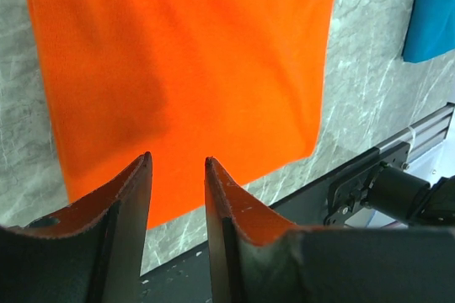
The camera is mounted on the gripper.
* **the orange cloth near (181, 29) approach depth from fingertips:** 8.5 cm
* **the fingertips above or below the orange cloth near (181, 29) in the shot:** below
